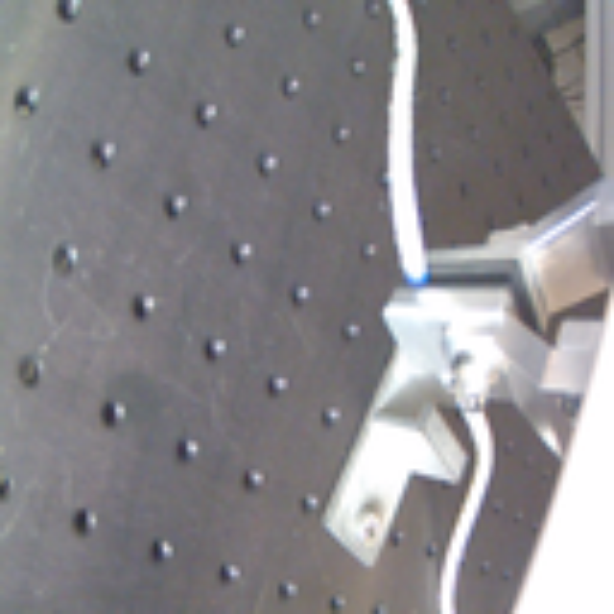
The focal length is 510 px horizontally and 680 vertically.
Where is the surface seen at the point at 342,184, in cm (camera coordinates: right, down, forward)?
(1.4, -3.5, 18.7)

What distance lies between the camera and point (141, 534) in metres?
0.140

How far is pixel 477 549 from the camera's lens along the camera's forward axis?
238mm

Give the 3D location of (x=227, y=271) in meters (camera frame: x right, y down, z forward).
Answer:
(-0.024, -0.009, 0.159)

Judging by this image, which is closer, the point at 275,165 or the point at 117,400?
the point at 117,400

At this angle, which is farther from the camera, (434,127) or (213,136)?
(434,127)

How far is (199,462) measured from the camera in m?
0.151

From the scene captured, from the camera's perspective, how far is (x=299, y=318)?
17.4 cm

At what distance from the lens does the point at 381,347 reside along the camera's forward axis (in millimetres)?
197

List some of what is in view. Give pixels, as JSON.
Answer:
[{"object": "cable", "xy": [405, 146]}]

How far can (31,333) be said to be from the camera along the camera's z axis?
123 millimetres

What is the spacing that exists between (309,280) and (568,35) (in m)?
1.325

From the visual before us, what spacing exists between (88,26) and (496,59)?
0.213m

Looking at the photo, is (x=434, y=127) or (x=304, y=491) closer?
(x=304, y=491)

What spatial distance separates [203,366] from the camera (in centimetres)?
15.3

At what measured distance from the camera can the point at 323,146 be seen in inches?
7.17

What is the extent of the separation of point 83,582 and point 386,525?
116 mm

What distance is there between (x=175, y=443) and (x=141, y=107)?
0.076m
